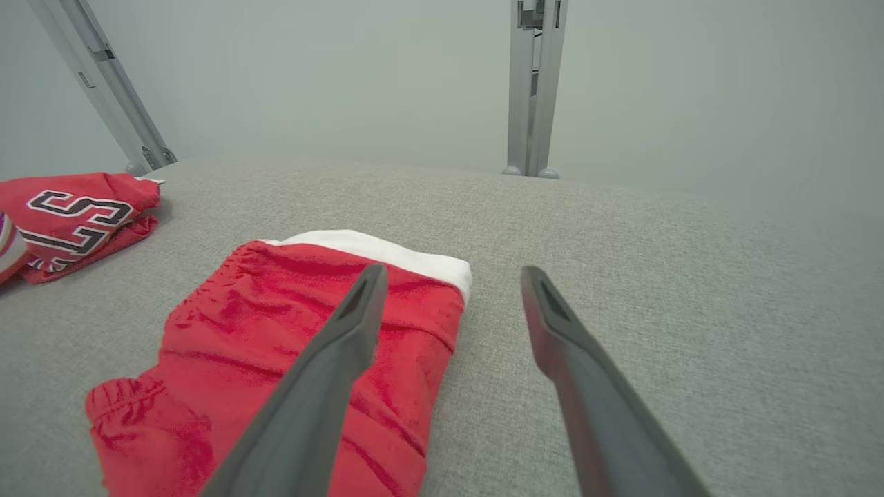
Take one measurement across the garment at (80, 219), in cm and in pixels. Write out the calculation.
Physical span ≈ 8.0 cm
Edges: (77, 174), (84, 265)
Span in pixels = √((84 - 77)² + (265 - 174)²) = 91 px
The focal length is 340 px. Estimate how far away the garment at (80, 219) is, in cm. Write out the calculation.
Distance from the camera = focal length × physical span / span in pixels = 340 × 8.0 / 91 = 29.9 cm
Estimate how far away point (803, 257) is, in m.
0.230
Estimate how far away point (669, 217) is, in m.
0.278
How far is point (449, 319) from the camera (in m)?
0.169
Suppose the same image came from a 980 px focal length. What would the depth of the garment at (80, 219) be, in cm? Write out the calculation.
Distance from the camera = focal length × physical span / span in pixels = 980 × 8.0 / 91 = 86.2 cm
